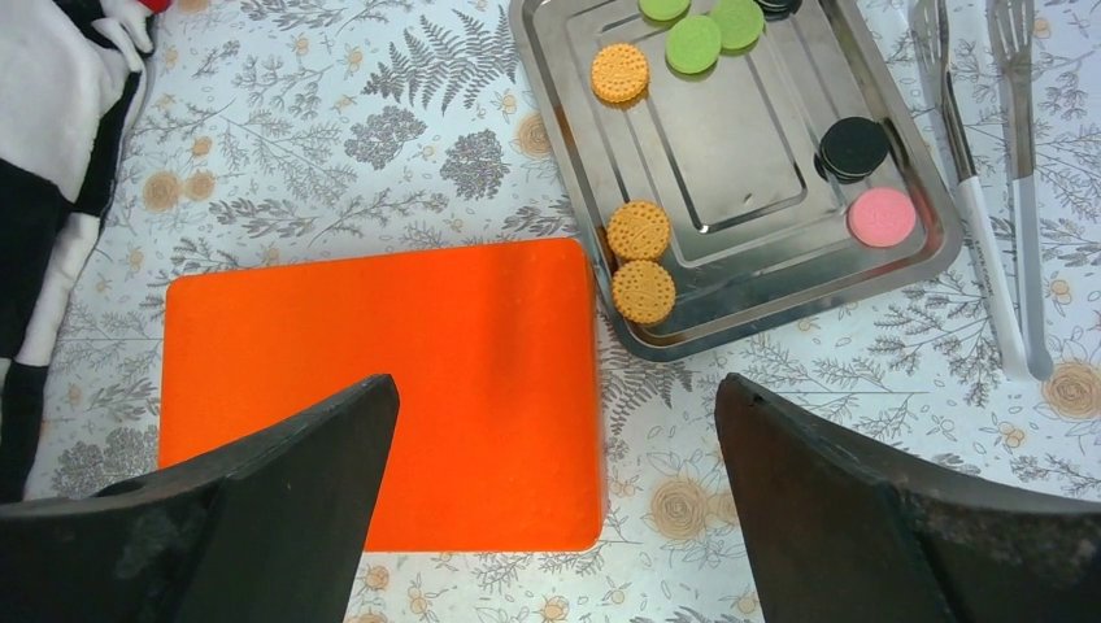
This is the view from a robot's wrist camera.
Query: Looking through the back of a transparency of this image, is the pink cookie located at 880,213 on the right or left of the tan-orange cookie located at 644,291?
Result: Left
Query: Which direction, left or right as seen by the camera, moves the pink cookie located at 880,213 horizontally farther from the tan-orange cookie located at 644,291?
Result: Right
